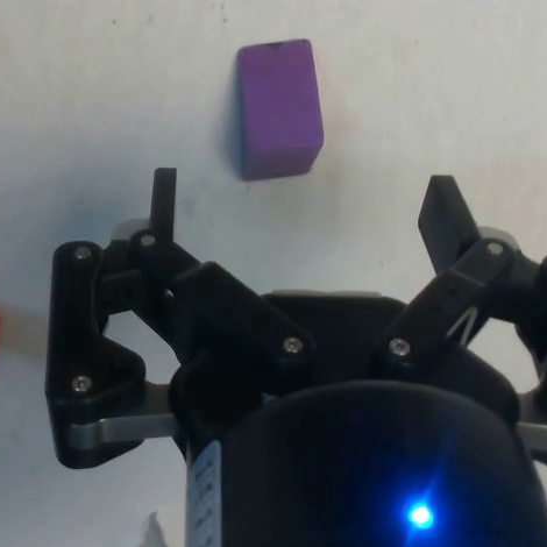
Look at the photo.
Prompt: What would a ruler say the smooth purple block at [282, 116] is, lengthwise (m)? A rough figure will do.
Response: 0.05

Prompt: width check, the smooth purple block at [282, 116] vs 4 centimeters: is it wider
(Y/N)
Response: N

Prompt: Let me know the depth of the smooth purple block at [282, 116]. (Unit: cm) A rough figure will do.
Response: 27

